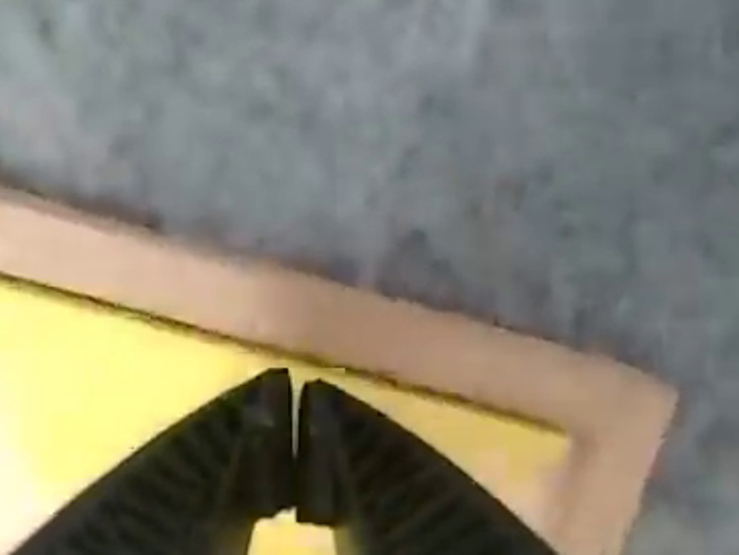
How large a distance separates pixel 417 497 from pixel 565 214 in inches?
1.95

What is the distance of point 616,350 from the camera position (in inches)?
5.43

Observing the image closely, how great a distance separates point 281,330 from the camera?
0.126 meters

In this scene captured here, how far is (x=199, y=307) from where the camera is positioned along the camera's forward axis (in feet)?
0.407

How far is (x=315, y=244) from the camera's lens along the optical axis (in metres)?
0.131

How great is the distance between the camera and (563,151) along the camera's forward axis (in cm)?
13.1

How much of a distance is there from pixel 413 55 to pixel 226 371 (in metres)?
0.051

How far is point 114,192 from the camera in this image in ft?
0.418

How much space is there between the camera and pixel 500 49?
0.127 meters

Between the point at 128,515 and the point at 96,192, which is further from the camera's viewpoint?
the point at 96,192

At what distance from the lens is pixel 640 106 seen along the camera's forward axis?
0.130m

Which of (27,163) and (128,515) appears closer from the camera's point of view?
(128,515)

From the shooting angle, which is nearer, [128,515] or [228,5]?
[128,515]

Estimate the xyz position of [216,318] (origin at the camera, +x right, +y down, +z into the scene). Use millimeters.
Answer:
(-21, 6, 125)

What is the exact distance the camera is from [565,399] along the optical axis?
13.2 cm

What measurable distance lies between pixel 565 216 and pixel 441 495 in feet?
0.157

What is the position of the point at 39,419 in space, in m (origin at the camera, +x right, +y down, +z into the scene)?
(-0.046, 0.020, 0.128)

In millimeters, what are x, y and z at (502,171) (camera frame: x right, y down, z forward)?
(19, -15, 131)

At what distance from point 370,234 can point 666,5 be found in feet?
0.172

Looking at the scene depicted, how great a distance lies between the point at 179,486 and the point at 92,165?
50mm

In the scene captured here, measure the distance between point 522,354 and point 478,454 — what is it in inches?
0.68
